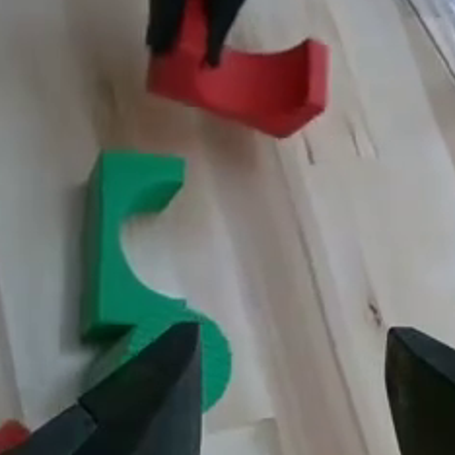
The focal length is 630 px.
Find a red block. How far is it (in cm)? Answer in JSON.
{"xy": [263, 90], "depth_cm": 23.4}
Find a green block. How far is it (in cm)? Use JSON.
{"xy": [139, 179], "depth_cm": 21.2}
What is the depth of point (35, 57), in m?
0.243
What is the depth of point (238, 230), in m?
0.254
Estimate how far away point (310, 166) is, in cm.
27.9
